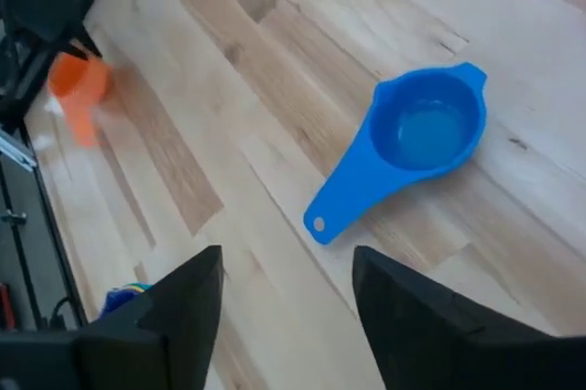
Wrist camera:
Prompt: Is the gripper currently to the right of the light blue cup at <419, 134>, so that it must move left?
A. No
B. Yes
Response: A.

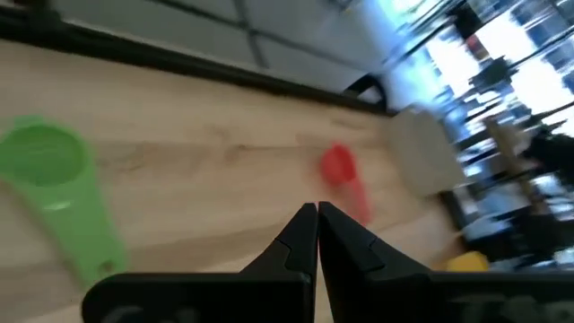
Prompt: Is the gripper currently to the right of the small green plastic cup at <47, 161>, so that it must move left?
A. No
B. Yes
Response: B.

